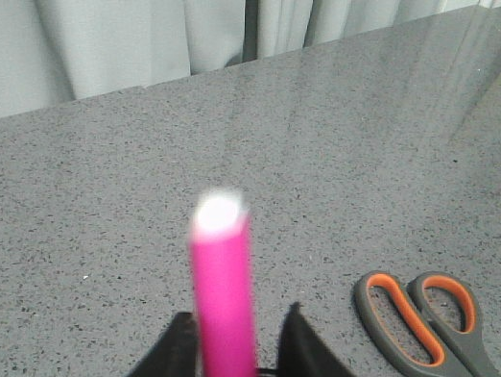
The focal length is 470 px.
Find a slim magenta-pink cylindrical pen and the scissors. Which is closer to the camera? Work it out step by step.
Slim magenta-pink cylindrical pen: pixel (219, 223), depth ≈ 9.9 cm
Scissors: pixel (461, 369), depth ≈ 26.4 cm
Compare the depths: 9.9 < 26.4
Closer to the camera: slim magenta-pink cylindrical pen
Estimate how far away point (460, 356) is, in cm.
27.3
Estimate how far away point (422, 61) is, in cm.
62.8
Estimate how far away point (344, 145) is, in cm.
44.5
